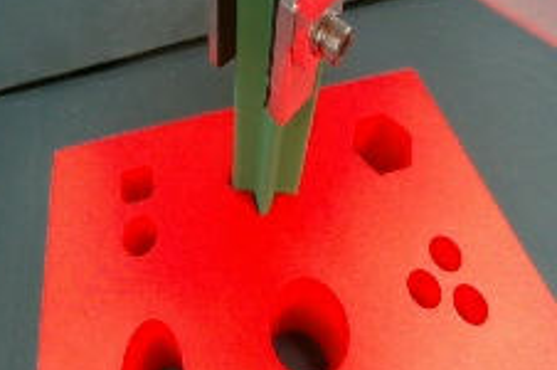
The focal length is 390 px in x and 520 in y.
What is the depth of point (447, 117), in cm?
30.1
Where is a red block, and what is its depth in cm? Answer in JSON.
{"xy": [435, 329], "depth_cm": 17.1}
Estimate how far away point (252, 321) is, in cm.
17.5
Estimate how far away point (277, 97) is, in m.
0.142
